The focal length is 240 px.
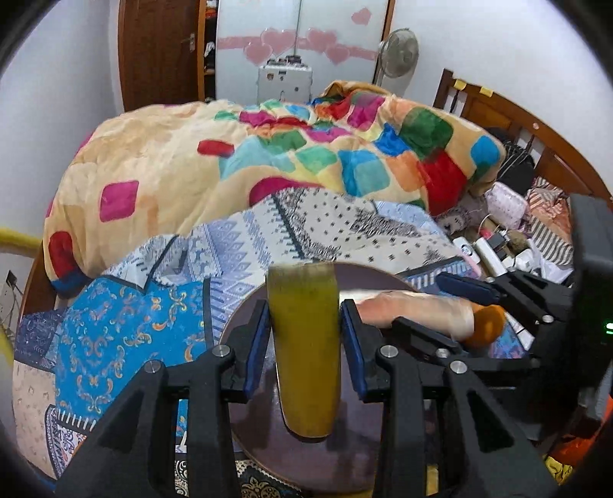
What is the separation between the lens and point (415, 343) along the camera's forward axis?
12.7cm

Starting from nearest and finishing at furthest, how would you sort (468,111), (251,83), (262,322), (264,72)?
(262,322) < (468,111) < (264,72) < (251,83)

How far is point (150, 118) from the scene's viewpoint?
19.60 inches

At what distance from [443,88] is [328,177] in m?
1.42

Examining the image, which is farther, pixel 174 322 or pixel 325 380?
pixel 174 322

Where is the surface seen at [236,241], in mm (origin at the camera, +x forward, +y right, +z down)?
(330, -102, -8)

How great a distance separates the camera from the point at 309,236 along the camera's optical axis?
0.32m

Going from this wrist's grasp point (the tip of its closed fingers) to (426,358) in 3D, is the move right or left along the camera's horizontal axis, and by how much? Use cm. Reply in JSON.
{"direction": "right", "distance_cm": 7.2}

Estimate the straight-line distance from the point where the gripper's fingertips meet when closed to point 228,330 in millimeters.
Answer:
75

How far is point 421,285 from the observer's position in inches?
9.13

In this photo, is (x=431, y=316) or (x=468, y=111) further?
(x=468, y=111)

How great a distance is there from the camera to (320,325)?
0.11 metres

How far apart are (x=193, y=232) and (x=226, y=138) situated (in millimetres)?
311

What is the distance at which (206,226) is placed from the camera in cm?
32.0

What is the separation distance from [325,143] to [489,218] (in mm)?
708

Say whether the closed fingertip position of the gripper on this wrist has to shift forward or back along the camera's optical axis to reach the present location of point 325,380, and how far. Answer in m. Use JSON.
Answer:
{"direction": "back", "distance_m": 0.022}

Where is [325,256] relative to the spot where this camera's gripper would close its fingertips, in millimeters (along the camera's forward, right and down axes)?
(178, 25, -22)

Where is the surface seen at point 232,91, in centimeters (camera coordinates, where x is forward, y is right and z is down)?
(146.1, -57.7, -119.4)

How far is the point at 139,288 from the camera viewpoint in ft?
0.80

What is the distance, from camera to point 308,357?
10.8 cm

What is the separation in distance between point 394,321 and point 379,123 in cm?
68.4

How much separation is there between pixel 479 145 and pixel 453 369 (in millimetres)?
604

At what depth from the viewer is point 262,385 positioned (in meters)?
0.15

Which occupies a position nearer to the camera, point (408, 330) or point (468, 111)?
point (408, 330)

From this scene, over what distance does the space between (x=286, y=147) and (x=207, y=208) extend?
0.852 feet

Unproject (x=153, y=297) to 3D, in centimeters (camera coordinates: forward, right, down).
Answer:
(18.9, -14.9, 4.9)

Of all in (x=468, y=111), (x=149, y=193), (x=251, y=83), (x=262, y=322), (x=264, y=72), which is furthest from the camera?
(x=251, y=83)
